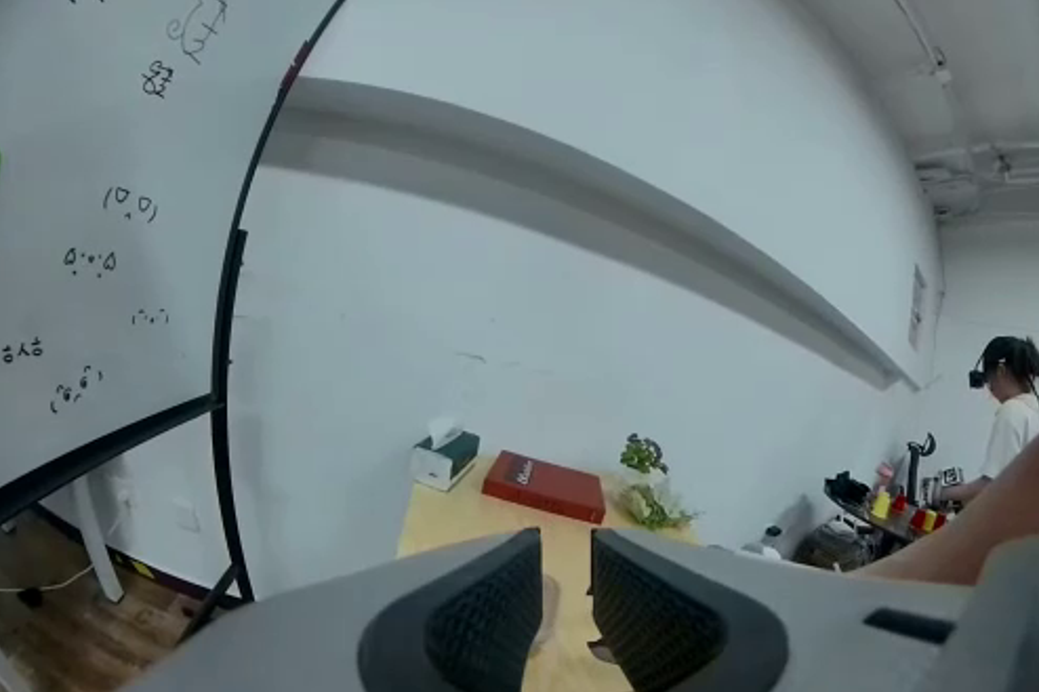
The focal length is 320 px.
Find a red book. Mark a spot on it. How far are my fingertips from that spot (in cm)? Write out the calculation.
Where the fingertips would meet: pixel (580, 526), depth ≈ 11.0 cm
Red book: pixel (524, 482), depth ≈ 62.5 cm
Ahead = object depth − fingertip depth = 62.5 − 11.0 = 51.5 cm
Right of the fingertips ≈ -7.8 cm
Down from the fingertips ≈ 15.5 cm
Total distance = √(ahead² + right² + down²) = √(51.5² + (-7.8)² + 15.5²) = 54.3 cm
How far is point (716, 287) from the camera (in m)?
0.933
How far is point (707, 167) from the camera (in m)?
0.669
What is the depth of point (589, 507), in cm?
59.9
